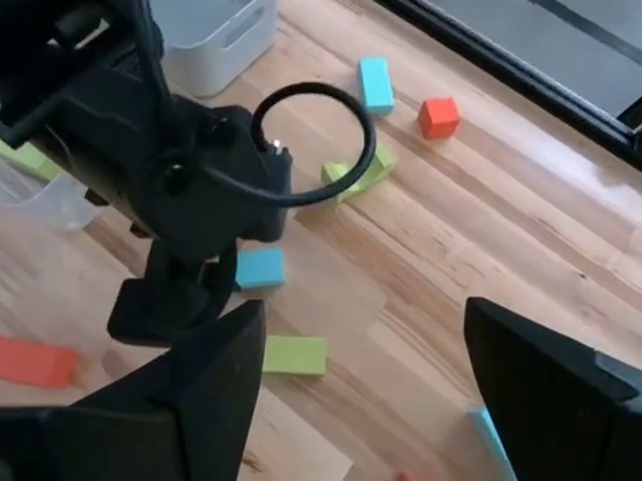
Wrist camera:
Prompt: Drawing a vertical divider line midway between the red-orange block seen at (438,112) and the small red block seen at (19,361), which side of it is the red-orange block seen at (438,112) on, left or right?
Response: Right.

Prompt: If the gripper were lined up over the red-orange block seen at (438,112) but meant to reach the small red block seen at (19,361), which way should it shift in the image, left or right?
Response: Left.

